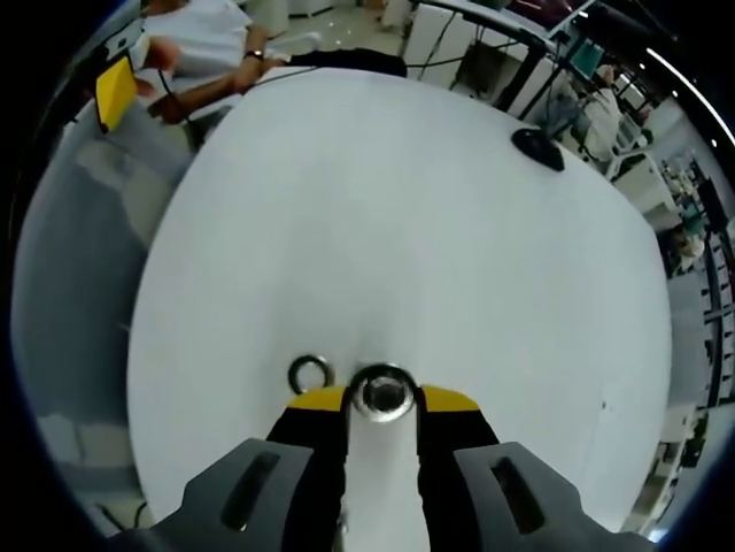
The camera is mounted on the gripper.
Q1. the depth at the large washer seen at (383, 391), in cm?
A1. Estimated at 11.7 cm.

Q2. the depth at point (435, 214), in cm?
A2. Estimated at 22.3 cm.

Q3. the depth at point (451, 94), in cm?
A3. Estimated at 30.0 cm.

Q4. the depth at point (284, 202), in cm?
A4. Estimated at 20.4 cm.

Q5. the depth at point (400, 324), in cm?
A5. Estimated at 18.9 cm.

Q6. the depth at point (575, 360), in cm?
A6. Estimated at 20.5 cm.

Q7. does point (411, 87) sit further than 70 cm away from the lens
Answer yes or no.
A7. No

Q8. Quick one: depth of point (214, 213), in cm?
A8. Around 19.2 cm.

